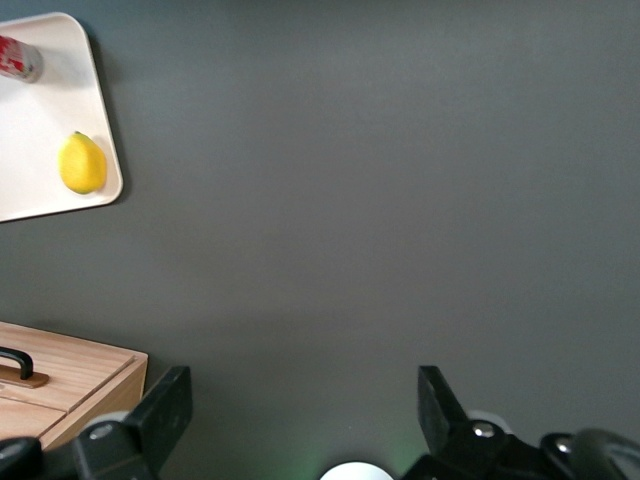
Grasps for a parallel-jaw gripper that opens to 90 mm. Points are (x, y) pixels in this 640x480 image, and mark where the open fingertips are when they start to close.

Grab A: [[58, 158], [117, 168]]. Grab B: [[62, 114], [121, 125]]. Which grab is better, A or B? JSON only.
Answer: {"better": "A", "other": "misses"}

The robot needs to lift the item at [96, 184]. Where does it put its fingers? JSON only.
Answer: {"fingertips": [[68, 191], [115, 182]]}

